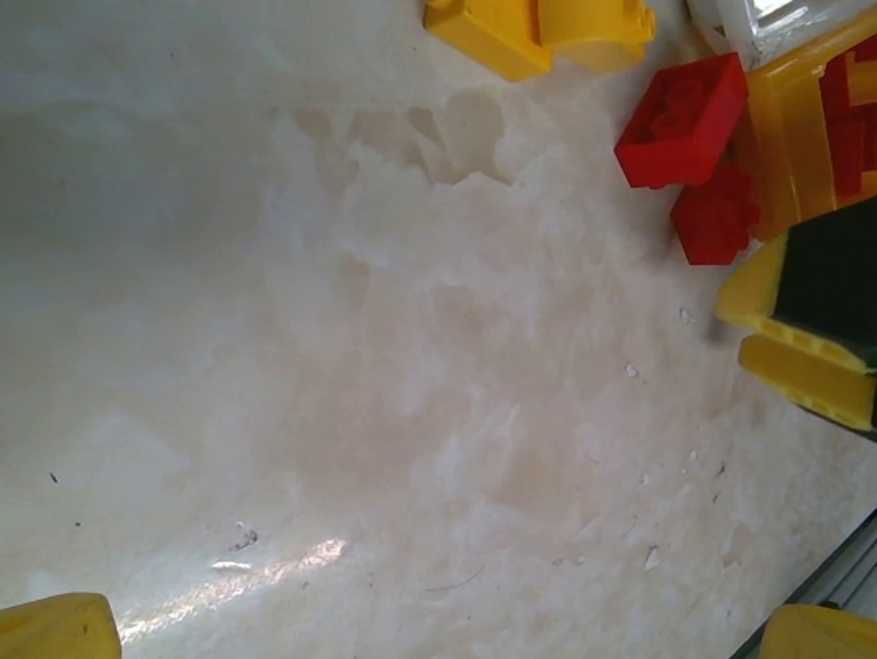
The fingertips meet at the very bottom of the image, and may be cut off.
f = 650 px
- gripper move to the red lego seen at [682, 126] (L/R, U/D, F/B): 87 mm right; 58 mm up; 183 mm forward
